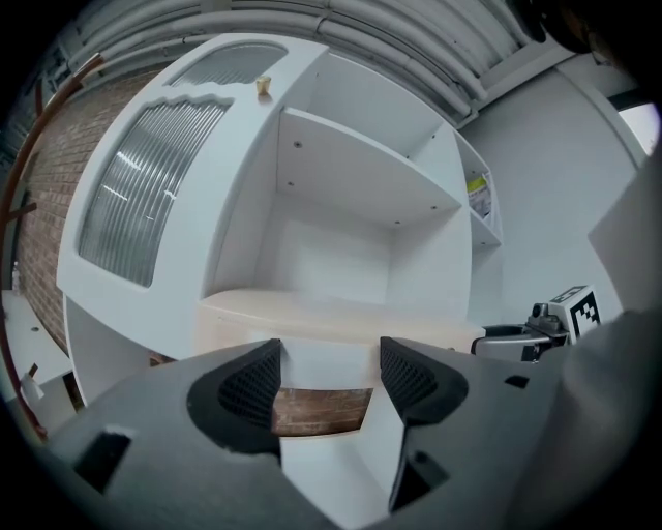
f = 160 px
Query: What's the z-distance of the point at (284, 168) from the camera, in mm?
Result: About 285 mm from the camera.
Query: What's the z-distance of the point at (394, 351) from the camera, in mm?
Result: About 78 mm from the camera.
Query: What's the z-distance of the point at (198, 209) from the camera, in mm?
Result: About 111 mm from the camera.
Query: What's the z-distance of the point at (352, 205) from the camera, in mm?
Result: About 394 mm from the camera.
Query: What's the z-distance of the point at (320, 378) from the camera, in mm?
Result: About 98 mm from the camera.
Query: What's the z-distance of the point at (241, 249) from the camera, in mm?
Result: About 199 mm from the camera.
